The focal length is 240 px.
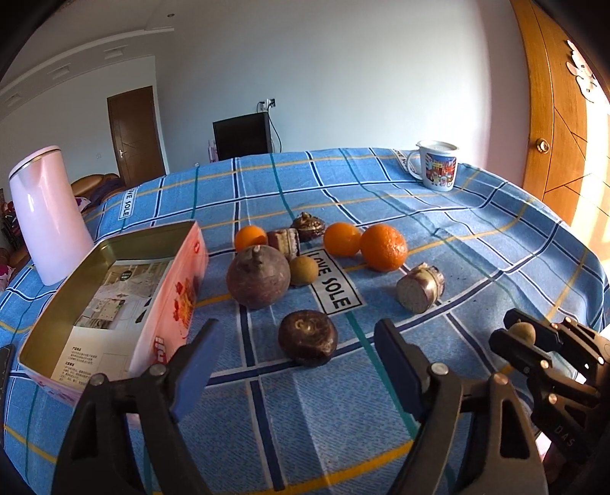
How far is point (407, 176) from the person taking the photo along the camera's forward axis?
464 millimetres

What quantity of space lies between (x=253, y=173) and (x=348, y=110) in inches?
44.11

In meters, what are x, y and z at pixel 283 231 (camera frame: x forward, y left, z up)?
(0.221, 0.015, 0.028)

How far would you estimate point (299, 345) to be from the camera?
5.15 inches

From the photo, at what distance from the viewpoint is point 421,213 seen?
0.303 meters

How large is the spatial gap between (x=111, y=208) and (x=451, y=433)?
1.858ft

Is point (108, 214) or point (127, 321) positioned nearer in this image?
point (127, 321)

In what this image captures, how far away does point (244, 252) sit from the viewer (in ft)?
0.553

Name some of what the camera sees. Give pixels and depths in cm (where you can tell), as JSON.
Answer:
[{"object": "cut cake roll", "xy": [418, 288], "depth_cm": 15.3}, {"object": "printed mug", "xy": [439, 165], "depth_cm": 38.3}, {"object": "blue checked tablecloth", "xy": [381, 190], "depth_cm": 38.9}, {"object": "purple mangosteen", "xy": [258, 276], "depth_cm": 16.1}, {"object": "wooden door", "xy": [549, 133]}, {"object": "open pink tin box", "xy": [114, 301], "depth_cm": 19.2}]

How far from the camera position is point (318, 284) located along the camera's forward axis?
20.4cm

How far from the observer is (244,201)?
0.383 m

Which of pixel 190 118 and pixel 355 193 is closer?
pixel 355 193

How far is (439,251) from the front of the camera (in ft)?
0.748

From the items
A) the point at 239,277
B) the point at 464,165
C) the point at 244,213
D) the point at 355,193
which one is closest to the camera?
the point at 239,277

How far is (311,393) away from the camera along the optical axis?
0.395 feet

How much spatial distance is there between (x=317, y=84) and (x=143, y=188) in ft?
4.447

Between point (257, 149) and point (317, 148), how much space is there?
45.4cm

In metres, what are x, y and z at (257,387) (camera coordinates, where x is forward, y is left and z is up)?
(0.126, 0.025, -0.077)
